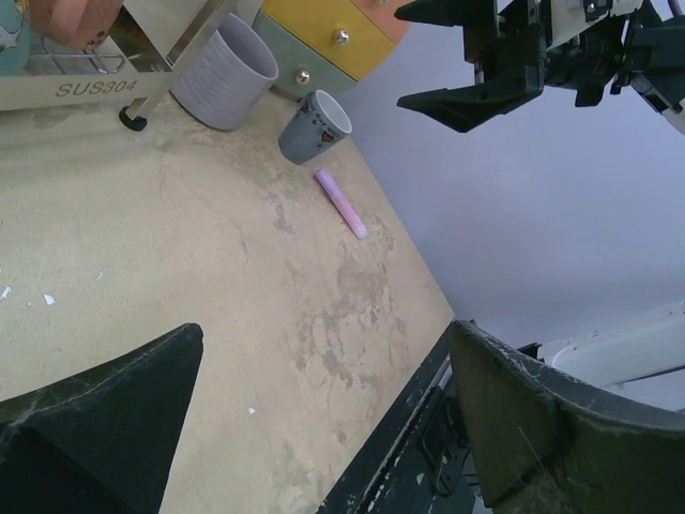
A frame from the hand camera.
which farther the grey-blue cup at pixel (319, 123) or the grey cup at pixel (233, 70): The grey-blue cup.
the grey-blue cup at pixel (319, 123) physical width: 6.3 cm.
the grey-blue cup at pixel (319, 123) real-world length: 10.0 cm.
